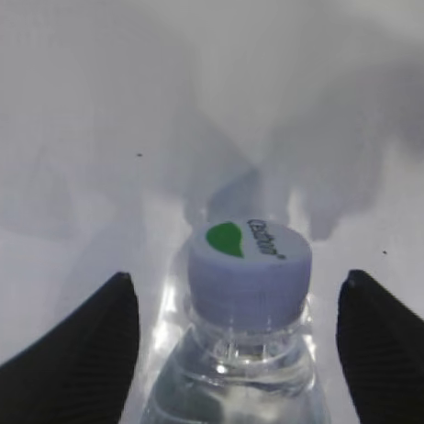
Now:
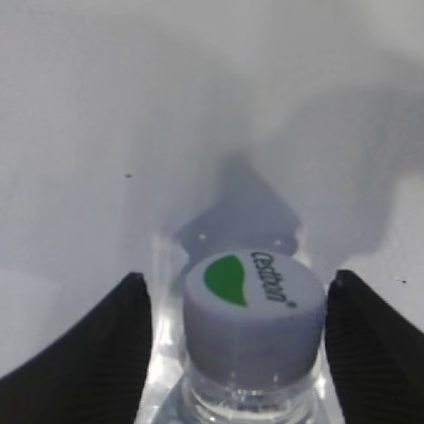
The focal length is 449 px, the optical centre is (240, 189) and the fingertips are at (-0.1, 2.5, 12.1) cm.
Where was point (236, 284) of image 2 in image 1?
[234, 241]
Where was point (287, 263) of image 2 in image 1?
[279, 228]
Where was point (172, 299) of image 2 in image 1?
[176, 270]
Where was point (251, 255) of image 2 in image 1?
[247, 222]
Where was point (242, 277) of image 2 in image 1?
[239, 237]
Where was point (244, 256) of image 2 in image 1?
[241, 223]
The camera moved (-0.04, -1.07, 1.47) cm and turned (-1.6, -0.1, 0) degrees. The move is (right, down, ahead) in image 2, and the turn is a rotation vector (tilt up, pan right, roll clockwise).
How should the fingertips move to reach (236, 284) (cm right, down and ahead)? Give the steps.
In image 1: (234, 241)
Lens distortion: small
With the camera's turn undone = (234, 241) rotated by (1.6, 0.1, 0) degrees = (235, 228)
Disparity in y = 228 − 284 = -56 px
Pixels from centre = 228 − 189 = 39 px
Depth = (focal length × move down − pixels from centre × move ahead) / disparity = (449 × (-1.07) − 39 × 1.47) / (-56) = (-480.43 − 57.33) / (-56) = -537.76 / (-56) = 9.6 cm
Right of the camera = (x − centre x) × depth / focal length = (236 − 240) × 9.6 / 449 = -0.1 cm
Down from the camera = (y − centre y) × depth / focal length = (284 − 189) × 9.6 / 449 = 2.0 cm
From the fingertips = (right, down, depth) − fingertips = (-0.1, 2.0, 9.6) − (-0.1, 2.5, 12.1) = (0.0, -0.5, -2.5) cm
Between the fingers? maybe
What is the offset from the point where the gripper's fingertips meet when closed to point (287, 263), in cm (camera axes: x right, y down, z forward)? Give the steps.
In image 1: (279, 228)
Lens distortion: small
With the camera's turn undone = (279, 228) rotated by (1.6, 0.1, 0) degrees = (280, 215)
Disparity in y = 215 − 263 = -48 px
Pixels from centre = 215 − 189 = 26 px
Depth = (focal length × move down − pixels from centre × move ahead) / disparity = (449 × (-1.07) − 26 × 1.47) / (-48) = (-480.43 − 38.22) / (-48) = -518.65 / (-48) = 10.8 cm
Right of the camera = (x − centre x) × depth / focal length = (287 − 240) × 10.8 / 449 = 1.1 cm
Down from the camera = (y − centre y) × depth / focal length = (263 − 189) × 10.8 / 449 = 1.8 cm
From the fingertips = (right, down, depth) − fingertips = (1.1, 1.8, 10.8) − (-0.1, 2.5, 12.1) = (1.2, -0.7, -1.3) cm
Between the fingers? maybe
